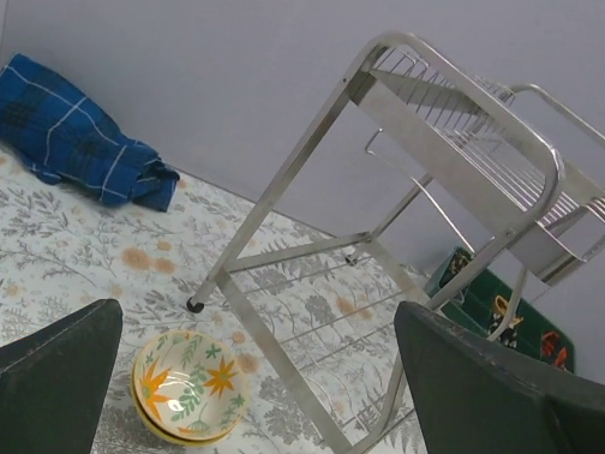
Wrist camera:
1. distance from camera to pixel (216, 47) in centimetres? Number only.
73.0
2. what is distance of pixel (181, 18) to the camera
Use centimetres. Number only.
70.0
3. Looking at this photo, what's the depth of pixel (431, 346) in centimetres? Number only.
12.3
